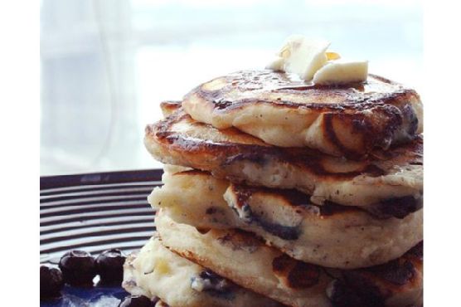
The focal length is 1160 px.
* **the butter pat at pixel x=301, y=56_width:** 2 centimeters
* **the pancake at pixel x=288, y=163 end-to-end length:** 9 centimeters
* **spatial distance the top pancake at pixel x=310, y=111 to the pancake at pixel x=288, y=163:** 2 centimeters
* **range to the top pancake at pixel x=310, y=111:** 37 centimeters
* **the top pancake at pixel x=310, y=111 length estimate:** 8 centimeters
